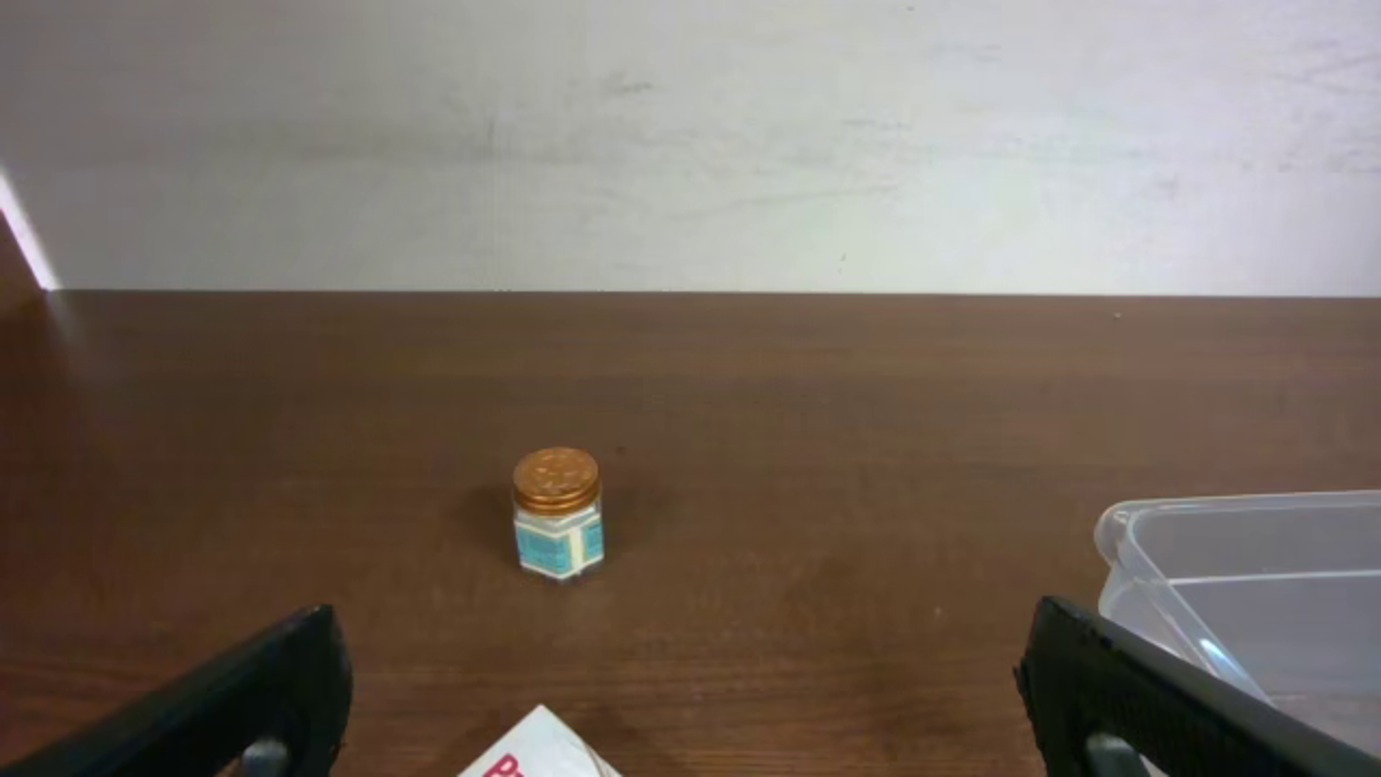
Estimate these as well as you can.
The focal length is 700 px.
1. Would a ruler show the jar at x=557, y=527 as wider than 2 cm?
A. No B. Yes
B.
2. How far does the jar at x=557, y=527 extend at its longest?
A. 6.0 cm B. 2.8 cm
A.
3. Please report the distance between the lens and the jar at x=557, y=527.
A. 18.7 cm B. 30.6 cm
B.
